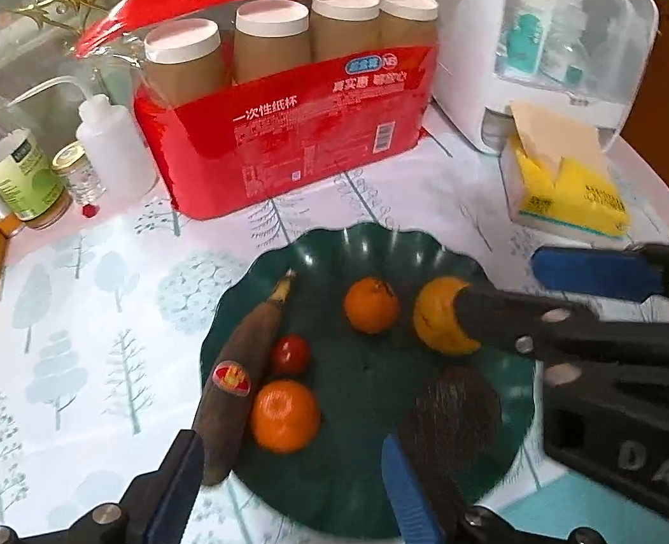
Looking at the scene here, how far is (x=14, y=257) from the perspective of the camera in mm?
362

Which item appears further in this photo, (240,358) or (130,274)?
(130,274)

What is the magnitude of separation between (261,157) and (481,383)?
25.1cm

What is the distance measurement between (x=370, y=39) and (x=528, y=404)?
1.005 feet

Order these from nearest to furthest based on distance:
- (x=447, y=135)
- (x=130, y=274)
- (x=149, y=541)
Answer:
1. (x=149, y=541)
2. (x=130, y=274)
3. (x=447, y=135)

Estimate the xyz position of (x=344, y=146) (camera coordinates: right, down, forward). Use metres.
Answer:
(0.012, -0.124, 0.374)

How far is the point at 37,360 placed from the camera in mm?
282

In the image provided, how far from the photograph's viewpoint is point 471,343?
256 mm

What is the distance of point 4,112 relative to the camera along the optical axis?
0.933 ft

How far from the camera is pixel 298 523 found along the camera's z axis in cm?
19.6

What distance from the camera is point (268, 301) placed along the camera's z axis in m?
0.272

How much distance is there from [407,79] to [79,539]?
38.6 centimetres

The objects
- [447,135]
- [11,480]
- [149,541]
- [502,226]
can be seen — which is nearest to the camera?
[149,541]

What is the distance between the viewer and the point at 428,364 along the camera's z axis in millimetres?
277

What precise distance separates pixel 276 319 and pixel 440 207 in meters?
0.210

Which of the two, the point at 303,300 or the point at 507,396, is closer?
the point at 507,396

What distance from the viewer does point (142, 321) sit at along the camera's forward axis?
306mm

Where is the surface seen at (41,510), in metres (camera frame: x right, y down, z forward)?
(-0.233, 0.181, 0.202)

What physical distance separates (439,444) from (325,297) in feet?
0.484

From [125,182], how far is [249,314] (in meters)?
0.245

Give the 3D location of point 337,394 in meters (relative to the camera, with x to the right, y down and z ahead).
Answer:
(0.003, 0.085, 0.264)

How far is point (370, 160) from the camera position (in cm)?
41.5

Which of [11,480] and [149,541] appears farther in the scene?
[11,480]
